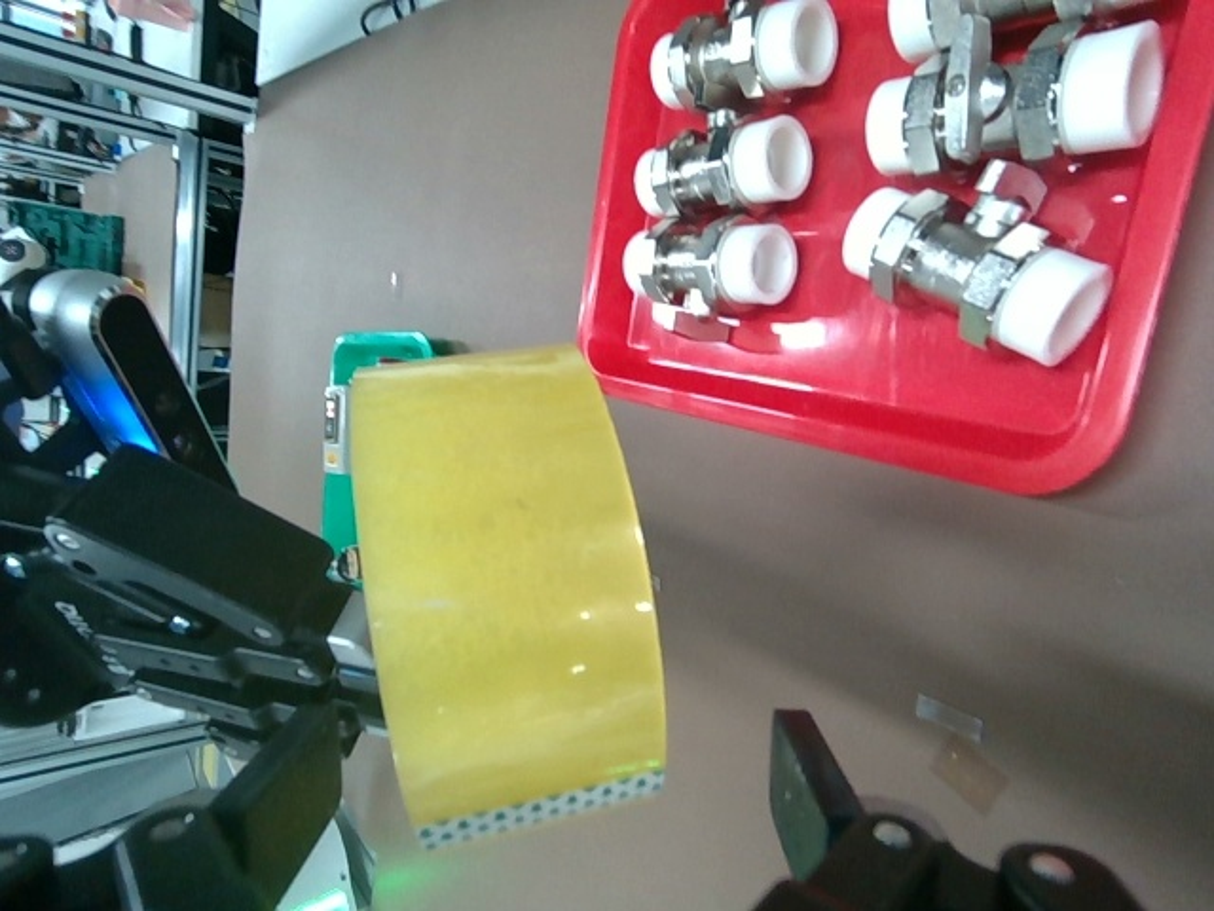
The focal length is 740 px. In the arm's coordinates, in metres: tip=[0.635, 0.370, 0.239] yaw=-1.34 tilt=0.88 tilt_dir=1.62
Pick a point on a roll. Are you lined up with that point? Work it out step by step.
Roll: at (507, 608)
Spot straight below the gripper: (610, 712)
Gap right in the picture ≈ -0.010 m
Gap up in the picture ≈ 0.026 m
Picture right, in the arm's axes = (cos(yaw), sin(yaw)) = (cos(-1.34), sin(-1.34)) = (0.229, -0.973)
Picture up, in the arm's axes = (-sin(yaw), cos(yaw)) = (0.973, 0.229)
Move = gap right × picture right + gap up × picture up = -0.010 × (0.229, -0.973) + 0.026 × (0.973, 0.229) = (0.023, 0.016) m
Target = tip + move = (0.635, 0.370) + (0.023, 0.016) = (0.658, 0.386) m
Distance to move = √(0.023² + 0.016²) = 0.028 m
Lined up (within 0.02 m)? 0.028 ≥ 0.02, so no
